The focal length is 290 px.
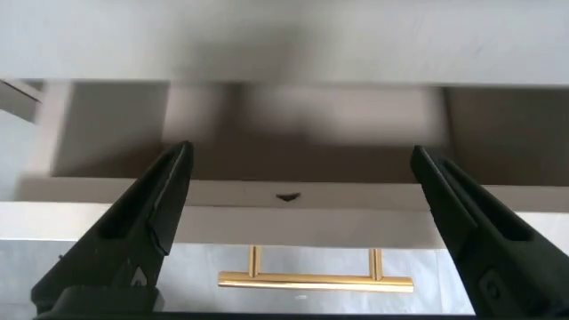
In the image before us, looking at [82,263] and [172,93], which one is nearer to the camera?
[82,263]

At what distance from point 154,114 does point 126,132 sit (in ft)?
0.162

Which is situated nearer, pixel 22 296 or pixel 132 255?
pixel 132 255

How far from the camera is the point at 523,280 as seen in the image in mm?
69

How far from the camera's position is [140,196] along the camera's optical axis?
0.092 meters

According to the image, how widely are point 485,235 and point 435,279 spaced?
0.618 meters

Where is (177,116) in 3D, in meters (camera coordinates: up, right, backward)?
(0.048, -0.121, -0.332)

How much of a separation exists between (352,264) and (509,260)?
583 mm

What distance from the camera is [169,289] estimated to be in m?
0.621

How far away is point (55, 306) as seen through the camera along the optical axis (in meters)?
0.061

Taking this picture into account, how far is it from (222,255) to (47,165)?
0.483m

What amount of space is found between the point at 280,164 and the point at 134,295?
0.860 ft

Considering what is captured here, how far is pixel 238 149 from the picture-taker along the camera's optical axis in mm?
325

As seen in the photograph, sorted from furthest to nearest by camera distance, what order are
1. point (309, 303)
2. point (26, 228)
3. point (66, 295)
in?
point (309, 303)
point (26, 228)
point (66, 295)

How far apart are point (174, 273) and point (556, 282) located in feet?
2.206

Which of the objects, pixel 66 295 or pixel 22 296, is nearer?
pixel 66 295

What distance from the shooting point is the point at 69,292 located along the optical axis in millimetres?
61

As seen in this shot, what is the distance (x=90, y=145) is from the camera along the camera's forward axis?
22.4 centimetres

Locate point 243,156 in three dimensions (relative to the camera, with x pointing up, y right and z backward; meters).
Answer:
(0.003, -0.045, -0.324)

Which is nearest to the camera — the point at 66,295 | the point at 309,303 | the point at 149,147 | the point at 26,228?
the point at 66,295

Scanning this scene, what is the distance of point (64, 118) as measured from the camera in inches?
7.84

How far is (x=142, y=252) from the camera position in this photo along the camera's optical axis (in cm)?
8.2

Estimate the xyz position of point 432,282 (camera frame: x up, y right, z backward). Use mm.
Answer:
(-256, 309, -596)
